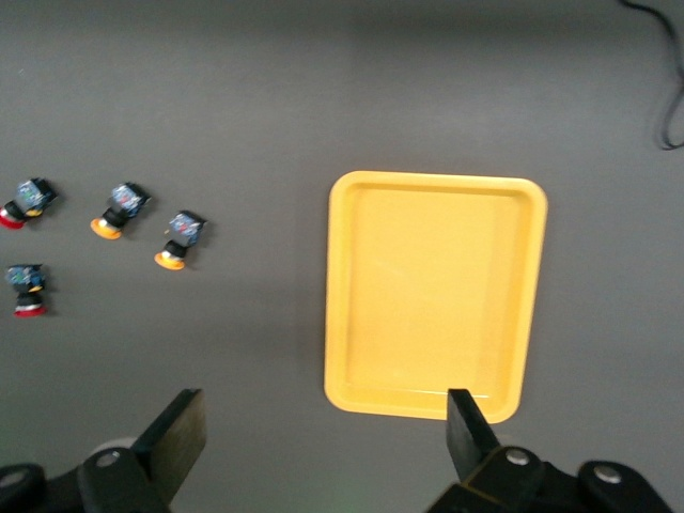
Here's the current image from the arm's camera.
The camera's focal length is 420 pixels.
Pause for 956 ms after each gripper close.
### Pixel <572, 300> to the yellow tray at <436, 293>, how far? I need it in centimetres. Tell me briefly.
About 18.1 cm apart.

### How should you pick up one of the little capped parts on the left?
Grip its sides gently, avoiding the cap.

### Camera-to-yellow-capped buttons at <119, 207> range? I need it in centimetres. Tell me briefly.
Roughly 55.8 cm.

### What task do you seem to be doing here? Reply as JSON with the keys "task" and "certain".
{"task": "moving the small capped parts into the yellow tray", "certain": false}

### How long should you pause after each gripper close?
956 ms

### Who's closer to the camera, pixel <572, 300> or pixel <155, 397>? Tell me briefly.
The nearer one is pixel <572, 300>.

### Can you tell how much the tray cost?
No, the photo can't show that.

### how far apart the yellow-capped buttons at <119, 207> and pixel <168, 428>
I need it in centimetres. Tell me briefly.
Just about 51.8 cm.

